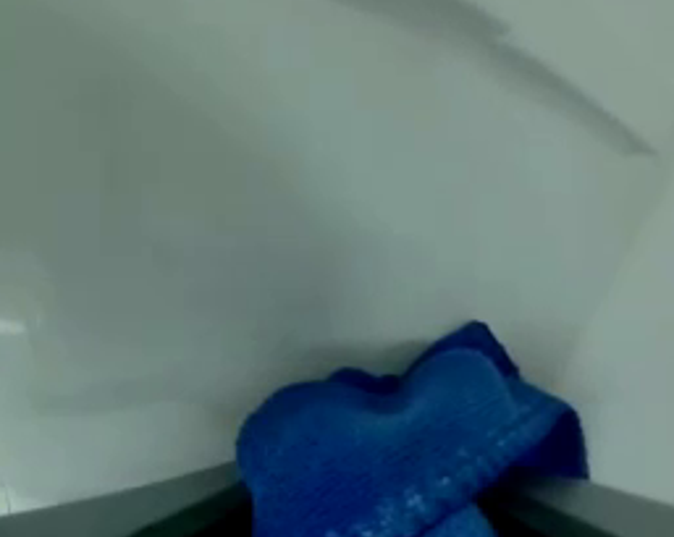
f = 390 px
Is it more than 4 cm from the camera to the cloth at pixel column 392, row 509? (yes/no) yes
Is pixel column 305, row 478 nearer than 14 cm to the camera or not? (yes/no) yes
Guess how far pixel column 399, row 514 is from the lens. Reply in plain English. About 5.9 cm.
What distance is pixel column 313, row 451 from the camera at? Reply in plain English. Roughly 7.2 cm from the viewpoint.
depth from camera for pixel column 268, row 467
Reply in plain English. 7.4 cm or so.
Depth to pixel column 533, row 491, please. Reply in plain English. Pixel column 533, row 491 sits about 6.9 cm away.
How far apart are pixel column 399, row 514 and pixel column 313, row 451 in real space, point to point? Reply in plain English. ~2.1 cm
